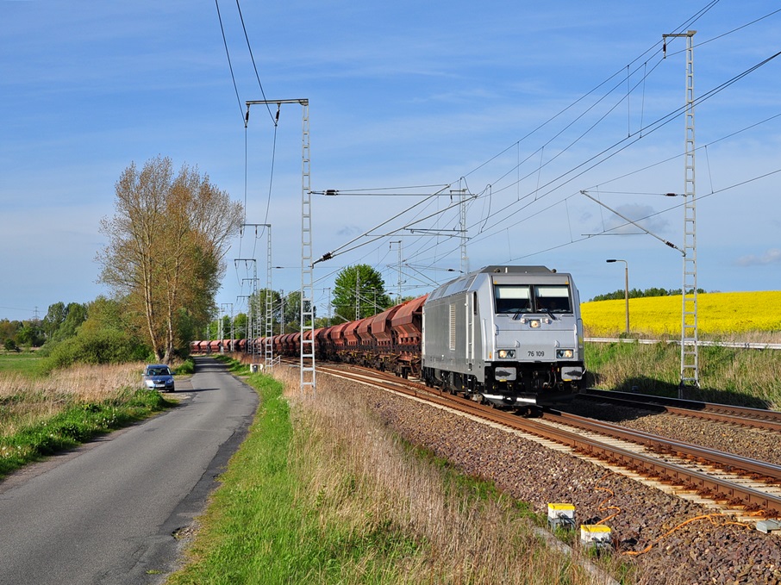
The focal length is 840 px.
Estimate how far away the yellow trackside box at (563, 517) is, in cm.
907.8
